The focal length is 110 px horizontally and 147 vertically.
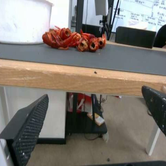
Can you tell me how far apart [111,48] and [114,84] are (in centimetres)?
28.6

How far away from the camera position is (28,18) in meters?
0.27

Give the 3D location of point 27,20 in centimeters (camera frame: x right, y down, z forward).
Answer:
(-13.2, -11.1, 26.5)

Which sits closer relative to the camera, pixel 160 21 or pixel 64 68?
pixel 64 68

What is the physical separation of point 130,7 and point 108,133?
224.8 cm

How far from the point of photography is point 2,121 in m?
0.86

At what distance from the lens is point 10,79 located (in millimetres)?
158

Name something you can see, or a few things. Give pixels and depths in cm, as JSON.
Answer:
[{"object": "crayfish", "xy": [73, 40], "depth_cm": 30.0}]

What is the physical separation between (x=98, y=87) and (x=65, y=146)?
981mm

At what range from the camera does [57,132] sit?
1021mm

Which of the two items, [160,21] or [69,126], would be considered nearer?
[69,126]

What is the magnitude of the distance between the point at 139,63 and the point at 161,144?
49.21 inches

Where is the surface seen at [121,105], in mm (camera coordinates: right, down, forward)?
(594, 261, 1707)

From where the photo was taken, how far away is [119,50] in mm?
413

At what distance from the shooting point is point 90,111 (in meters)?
1.26

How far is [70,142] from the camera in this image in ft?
3.52

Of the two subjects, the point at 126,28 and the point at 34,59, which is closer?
the point at 34,59

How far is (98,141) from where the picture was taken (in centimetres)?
111.4
